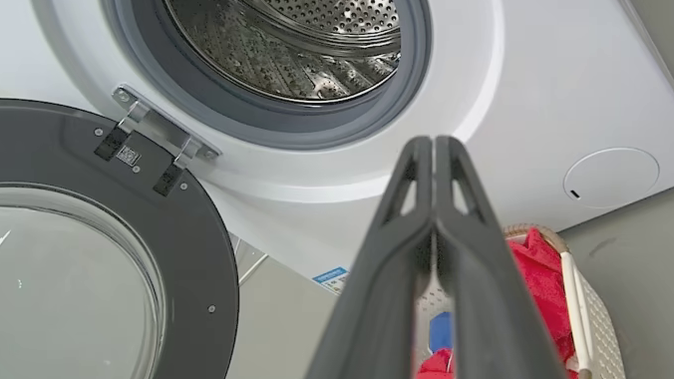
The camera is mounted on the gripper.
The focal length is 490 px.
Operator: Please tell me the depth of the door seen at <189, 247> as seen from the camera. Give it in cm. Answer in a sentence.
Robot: Its depth is about 63.8 centimeters.
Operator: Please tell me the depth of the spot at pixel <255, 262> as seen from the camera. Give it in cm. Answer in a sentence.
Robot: Its depth is about 140.3 centimeters.
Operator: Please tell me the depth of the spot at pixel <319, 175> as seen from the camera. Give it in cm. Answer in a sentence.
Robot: Its depth is about 66.9 centimeters.
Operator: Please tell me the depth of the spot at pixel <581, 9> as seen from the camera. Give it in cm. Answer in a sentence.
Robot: Its depth is about 40.3 centimeters.
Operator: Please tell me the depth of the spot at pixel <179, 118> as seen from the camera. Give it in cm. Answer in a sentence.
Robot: Its depth is about 64.3 centimeters.
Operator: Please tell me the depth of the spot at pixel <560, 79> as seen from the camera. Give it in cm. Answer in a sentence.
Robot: Its depth is about 46.5 centimeters.
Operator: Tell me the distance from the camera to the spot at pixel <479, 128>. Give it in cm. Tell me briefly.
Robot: Roughly 53.4 centimeters from the viewpoint.
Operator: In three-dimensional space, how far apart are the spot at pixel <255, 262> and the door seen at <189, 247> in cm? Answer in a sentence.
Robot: They're about 77.5 centimeters apart.
